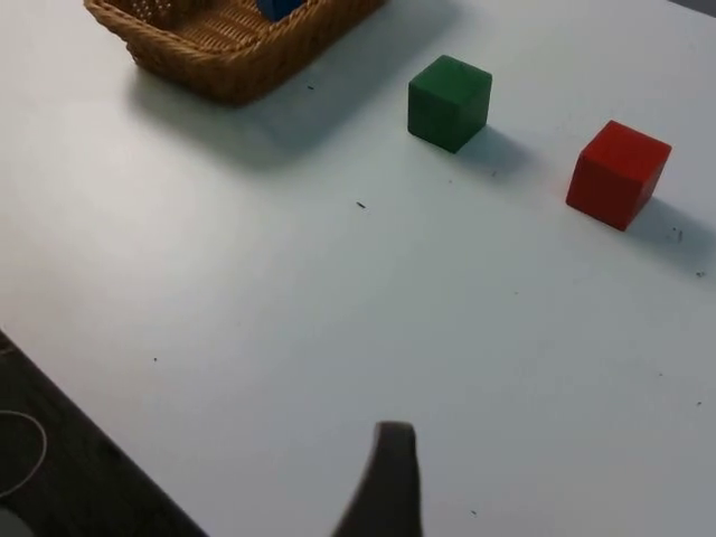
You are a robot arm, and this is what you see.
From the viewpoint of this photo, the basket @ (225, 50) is 55.0 centimetres away.
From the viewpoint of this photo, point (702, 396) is 43.2 centimetres away.
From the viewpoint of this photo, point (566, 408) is 42.8 centimetres away.
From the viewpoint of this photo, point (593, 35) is 67.4 centimetres away.
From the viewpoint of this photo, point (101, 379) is 44.8 centimetres away.
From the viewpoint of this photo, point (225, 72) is 55.8 centimetres away.
